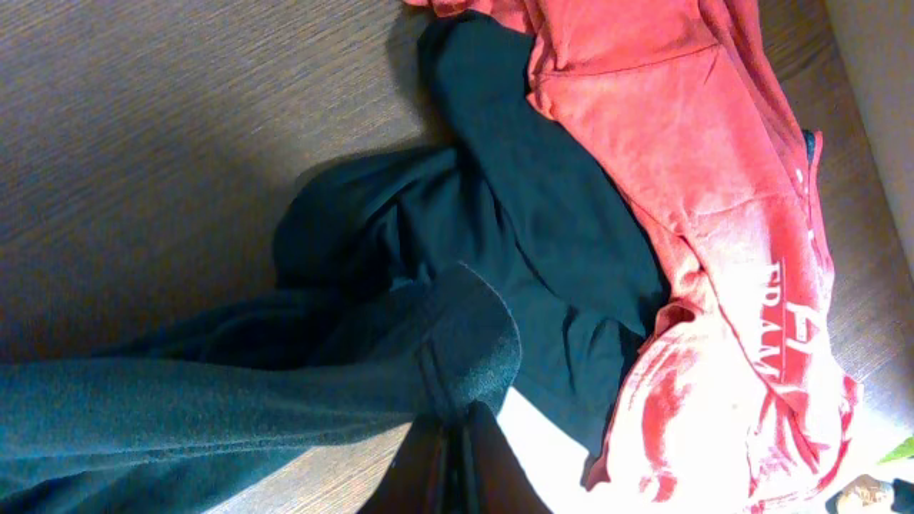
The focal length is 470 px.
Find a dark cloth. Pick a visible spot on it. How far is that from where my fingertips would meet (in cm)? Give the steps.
Where the fingertips would meet: pixel (452, 426), depth ≈ 9.5 cm
Dark cloth: pixel (506, 204), depth ≈ 31.0 cm
Forward = object depth - fingertip depth = 31.0 - 9.5 = 21.5 cm
Right of the fingertips ≈ 3.6 cm
Down from the fingertips ≈ -6.9 cm
Distance = √(forward² + right² + down²) = √(21.5² + 3.6² + (-6.9)²) = 22.9 cm
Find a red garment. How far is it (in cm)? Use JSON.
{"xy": [654, 83], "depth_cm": 31.8}
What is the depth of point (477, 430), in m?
0.08
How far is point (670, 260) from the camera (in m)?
0.33
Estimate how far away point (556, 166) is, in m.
0.31
